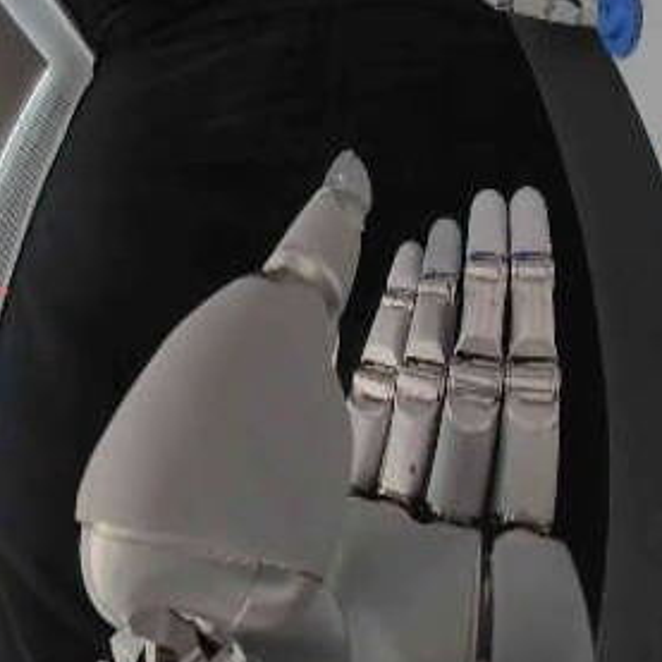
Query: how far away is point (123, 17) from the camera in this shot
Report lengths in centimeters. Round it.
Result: Maybe 107 cm.
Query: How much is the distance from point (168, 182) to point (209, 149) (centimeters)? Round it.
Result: The distance is about 13 cm.
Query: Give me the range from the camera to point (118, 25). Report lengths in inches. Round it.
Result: I'd estimate 43 in.
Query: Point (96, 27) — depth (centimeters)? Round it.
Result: Roughly 107 cm from the viewpoint.
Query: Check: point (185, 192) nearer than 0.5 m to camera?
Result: no
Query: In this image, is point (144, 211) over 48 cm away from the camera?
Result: yes
